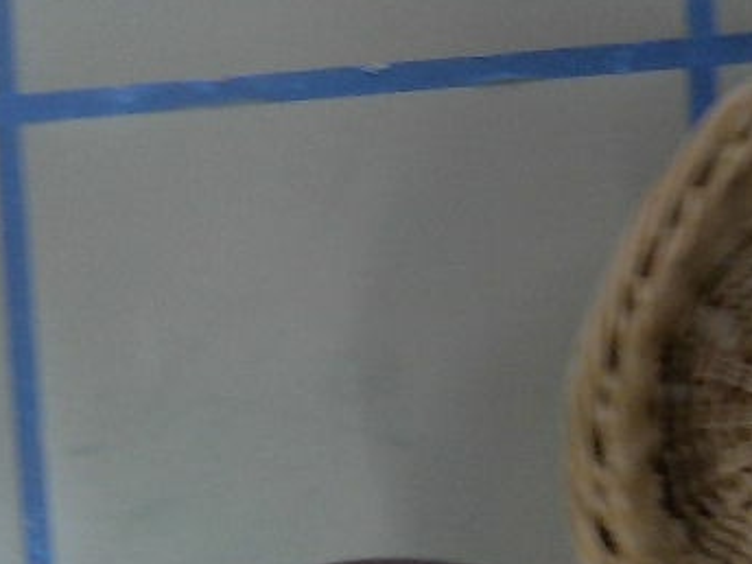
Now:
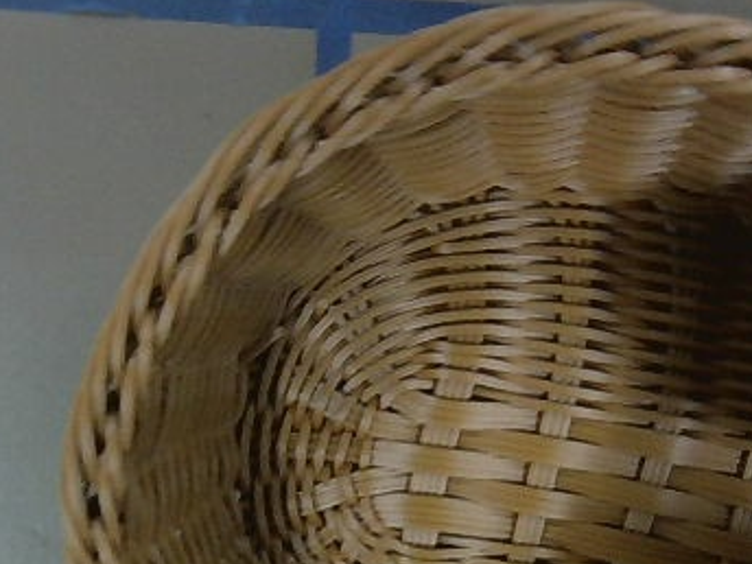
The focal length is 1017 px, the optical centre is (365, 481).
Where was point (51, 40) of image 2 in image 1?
[462, 106]
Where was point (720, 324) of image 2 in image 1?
out of view
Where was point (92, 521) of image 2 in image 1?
[601, 466]
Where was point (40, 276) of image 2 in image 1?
[463, 302]
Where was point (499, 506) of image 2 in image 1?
out of view
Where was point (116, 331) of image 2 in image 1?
[614, 298]
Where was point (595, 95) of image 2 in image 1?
out of view
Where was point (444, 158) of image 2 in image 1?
out of view
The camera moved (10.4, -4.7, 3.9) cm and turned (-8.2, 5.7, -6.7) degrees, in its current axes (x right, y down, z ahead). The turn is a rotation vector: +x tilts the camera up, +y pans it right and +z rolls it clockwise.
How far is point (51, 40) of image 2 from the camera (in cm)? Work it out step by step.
Same point in image 1: (462, 106)
Lens distortion: small
Without the rotation = (462, 106) rotated by (8.2, -5.7, 6.7) degrees = (418, -57)
Shift in x = 418 - 51 = 367 px
Pixels from centre = 418 - 365 = 53 px
Depth = (focal length * move right - pixels from centre * move ahead) / shift = (1017 * 10.4 - 53 * 3.9) / 367 = (10576.8 - 206.7) / 367 = 10370.1 / 367 = 28.3 cm
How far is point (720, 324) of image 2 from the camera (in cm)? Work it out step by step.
Same point in image 1: out of view, so can't triangulate
Estimated depth ≈ 29.8 cm
